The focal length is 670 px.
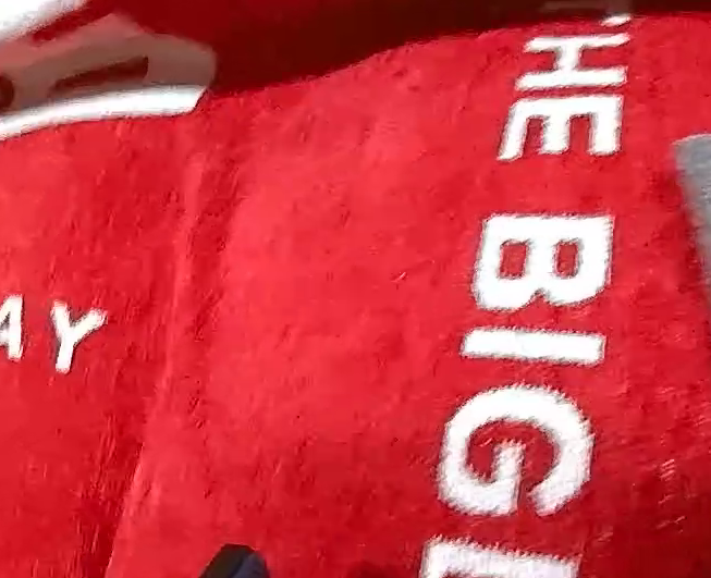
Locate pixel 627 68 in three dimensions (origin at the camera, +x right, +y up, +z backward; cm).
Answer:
(8.1, 7.1, -18.9)

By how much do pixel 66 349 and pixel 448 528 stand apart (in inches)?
7.28

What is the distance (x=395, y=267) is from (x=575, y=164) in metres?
0.058

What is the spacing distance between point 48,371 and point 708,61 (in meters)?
0.266

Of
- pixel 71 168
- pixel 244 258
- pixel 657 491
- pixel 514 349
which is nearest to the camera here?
pixel 657 491

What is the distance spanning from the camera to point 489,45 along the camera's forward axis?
0.223 meters

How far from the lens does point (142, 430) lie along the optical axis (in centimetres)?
23.7

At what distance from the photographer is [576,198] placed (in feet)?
0.560

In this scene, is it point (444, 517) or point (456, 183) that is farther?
point (456, 183)

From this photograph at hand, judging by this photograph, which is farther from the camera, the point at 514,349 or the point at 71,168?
the point at 71,168

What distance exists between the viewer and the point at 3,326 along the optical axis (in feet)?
0.897

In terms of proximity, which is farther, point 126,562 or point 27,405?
point 27,405

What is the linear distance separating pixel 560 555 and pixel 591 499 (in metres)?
0.014

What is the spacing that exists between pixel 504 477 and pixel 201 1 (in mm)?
212

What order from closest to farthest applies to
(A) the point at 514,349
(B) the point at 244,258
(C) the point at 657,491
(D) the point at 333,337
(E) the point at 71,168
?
(C) the point at 657,491
(A) the point at 514,349
(D) the point at 333,337
(B) the point at 244,258
(E) the point at 71,168

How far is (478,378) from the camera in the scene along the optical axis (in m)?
0.157

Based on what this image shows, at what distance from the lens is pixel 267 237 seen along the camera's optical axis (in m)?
0.231

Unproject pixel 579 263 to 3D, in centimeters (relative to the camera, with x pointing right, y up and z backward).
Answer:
(5.5, 0.7, -16.0)

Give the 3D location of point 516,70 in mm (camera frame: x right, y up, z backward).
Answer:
(50, 73, -209)

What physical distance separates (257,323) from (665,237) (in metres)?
0.123

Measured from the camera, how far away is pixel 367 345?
17.9 centimetres

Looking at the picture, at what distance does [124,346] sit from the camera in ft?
0.832

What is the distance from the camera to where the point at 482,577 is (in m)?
0.131
